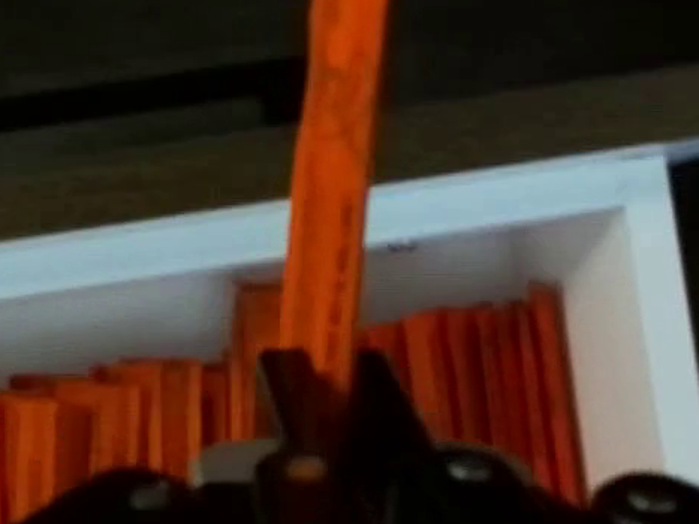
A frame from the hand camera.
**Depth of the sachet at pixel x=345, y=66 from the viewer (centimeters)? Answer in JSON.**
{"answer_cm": 15}

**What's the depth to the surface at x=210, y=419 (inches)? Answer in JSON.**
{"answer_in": 14}

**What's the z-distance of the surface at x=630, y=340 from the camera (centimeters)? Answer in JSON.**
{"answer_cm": 33}

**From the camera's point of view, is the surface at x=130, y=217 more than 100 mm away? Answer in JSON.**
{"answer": true}

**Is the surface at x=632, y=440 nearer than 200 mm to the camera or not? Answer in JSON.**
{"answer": false}

